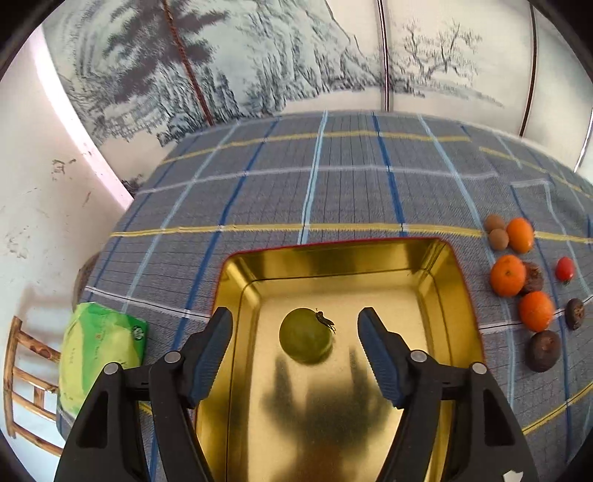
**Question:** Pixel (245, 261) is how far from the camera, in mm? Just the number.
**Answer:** 181

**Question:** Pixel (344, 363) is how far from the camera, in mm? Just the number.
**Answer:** 158

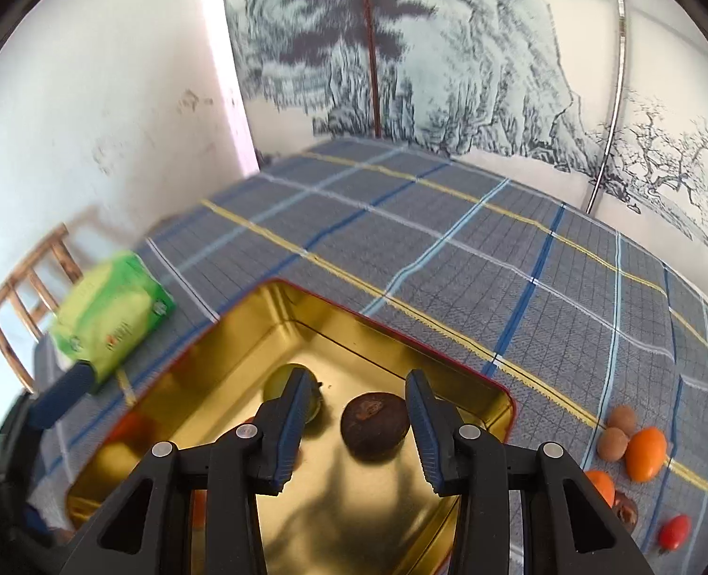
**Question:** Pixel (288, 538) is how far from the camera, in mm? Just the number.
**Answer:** 117

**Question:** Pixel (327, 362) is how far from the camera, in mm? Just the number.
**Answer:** 202

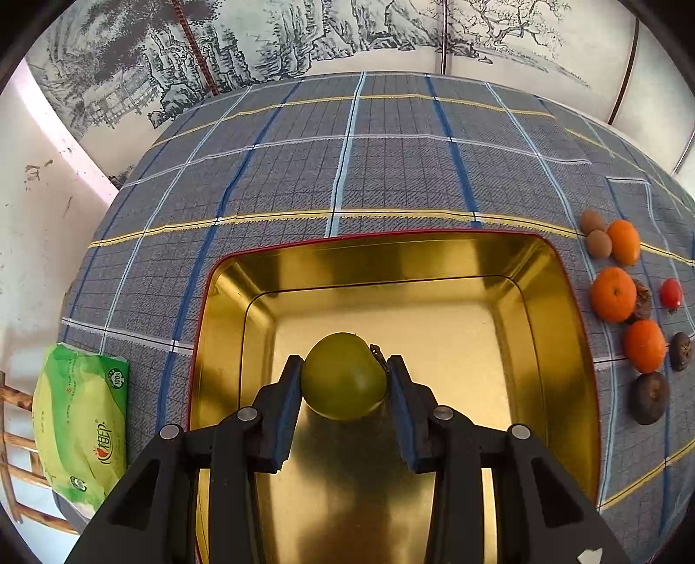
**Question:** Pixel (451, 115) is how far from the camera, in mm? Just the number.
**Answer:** 245

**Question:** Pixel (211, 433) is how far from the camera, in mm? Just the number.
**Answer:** 70

